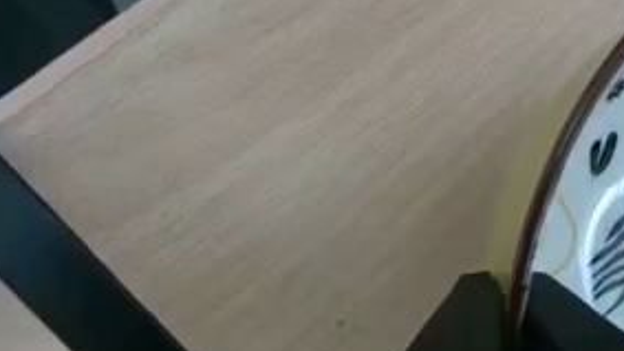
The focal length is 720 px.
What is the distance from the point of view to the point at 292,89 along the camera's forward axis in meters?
0.151

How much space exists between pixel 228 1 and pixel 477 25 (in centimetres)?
5.5

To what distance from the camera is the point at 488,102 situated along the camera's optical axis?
0.518 ft

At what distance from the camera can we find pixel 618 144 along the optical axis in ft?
0.412

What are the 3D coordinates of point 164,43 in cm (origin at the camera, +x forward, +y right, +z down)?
(14.8, -2.8, -2.6)

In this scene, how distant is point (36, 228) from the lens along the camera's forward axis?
0.358ft

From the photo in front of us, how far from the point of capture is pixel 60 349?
28.1 cm

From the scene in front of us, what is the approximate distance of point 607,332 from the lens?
7.8 cm

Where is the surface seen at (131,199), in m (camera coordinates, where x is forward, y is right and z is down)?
(0.144, -0.033, 0.005)

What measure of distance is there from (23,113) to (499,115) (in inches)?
3.77

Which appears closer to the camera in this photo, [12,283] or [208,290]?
[12,283]

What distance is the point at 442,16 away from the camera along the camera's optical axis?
15.8 centimetres

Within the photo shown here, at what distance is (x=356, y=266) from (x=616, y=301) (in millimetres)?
53

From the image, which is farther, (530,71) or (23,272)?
(530,71)

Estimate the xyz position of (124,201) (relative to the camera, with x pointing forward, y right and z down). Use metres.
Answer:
(0.144, -0.035, 0.005)

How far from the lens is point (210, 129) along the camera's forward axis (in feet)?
0.485

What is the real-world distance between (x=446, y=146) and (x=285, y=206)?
0.037 metres

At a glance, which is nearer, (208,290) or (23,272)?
(23,272)

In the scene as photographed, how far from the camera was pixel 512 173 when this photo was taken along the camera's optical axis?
15.5 cm

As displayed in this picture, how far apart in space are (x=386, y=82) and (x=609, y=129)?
0.050 m
